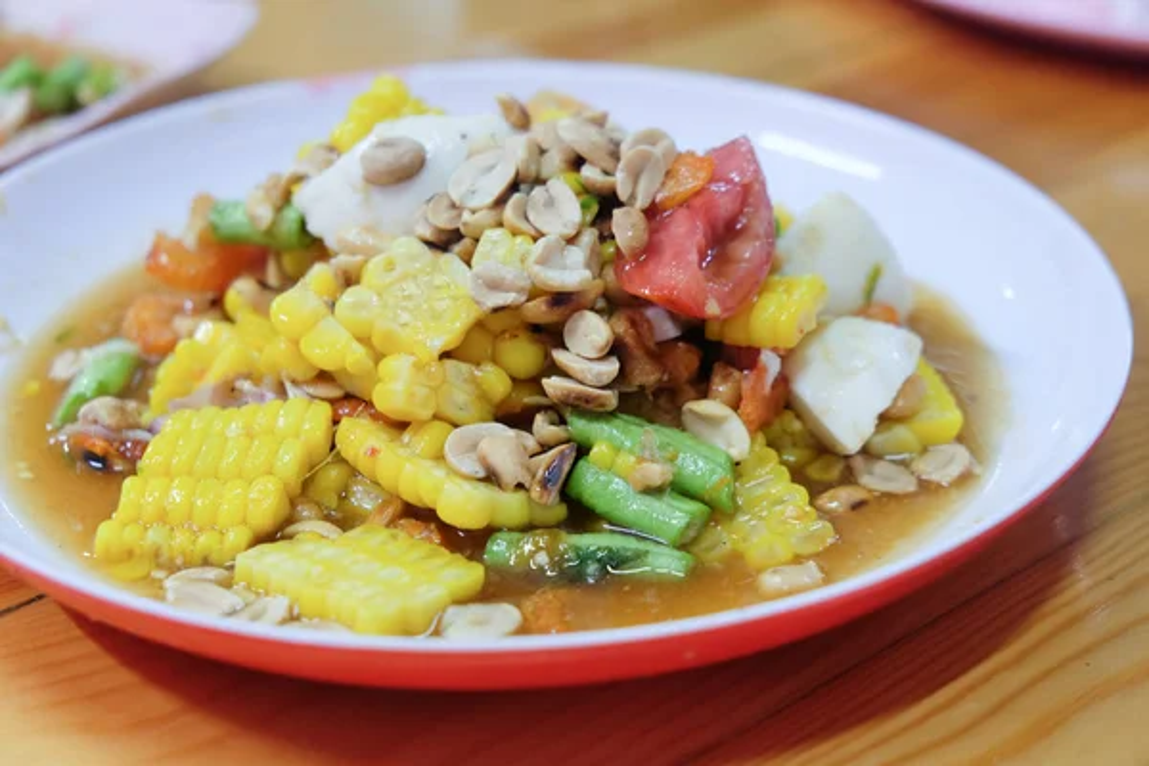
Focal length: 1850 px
What's the physical length of the white vegetable chunk located at (395, 200)?
Answer: 0.05 m
What's the physical length of the yellow corn cob piece located at (364, 579)?
Answer: 0.04 m
how wide the red tomato wedge located at (707, 242) is?
Answer: 0.03 m
